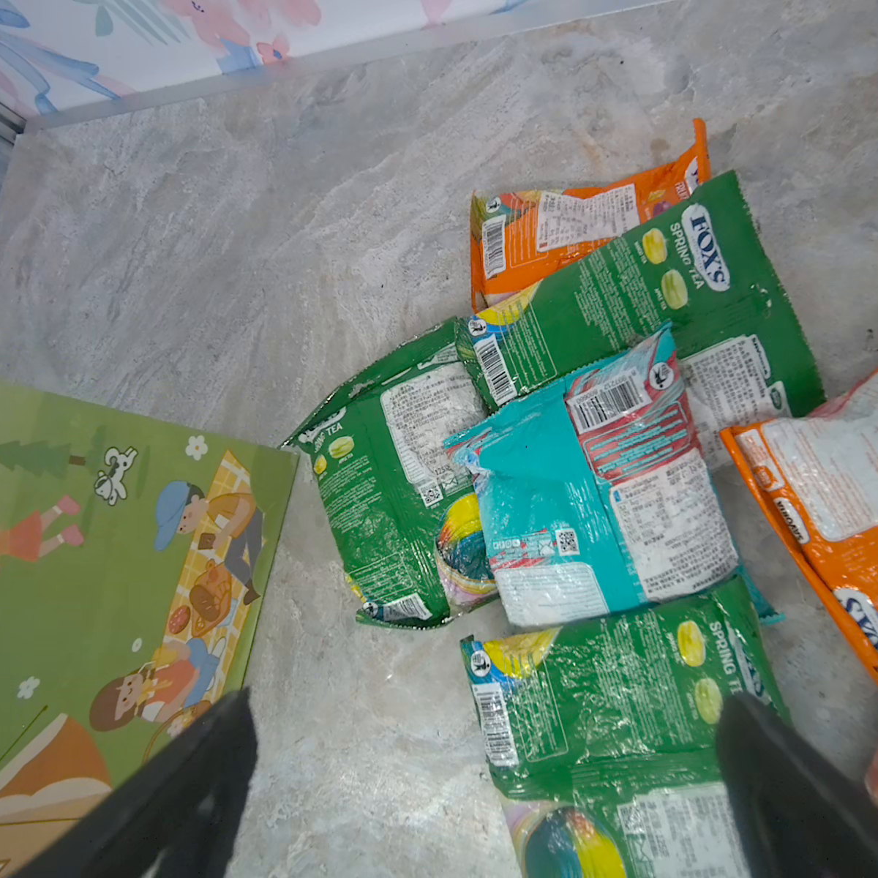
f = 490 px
- Suppose the teal packet at <589, 488> gets flicked horizontally so it crosses the whole picture before leaving. Does it go right or left?
= left
- Someone who gets it right says the teal packet at <589, 488> is on which side of the gripper in the camera view, left or right?
= right
- Which side edge, right or left, could the green packet at <614, 685> reach only after the longer sideways trip?
= left
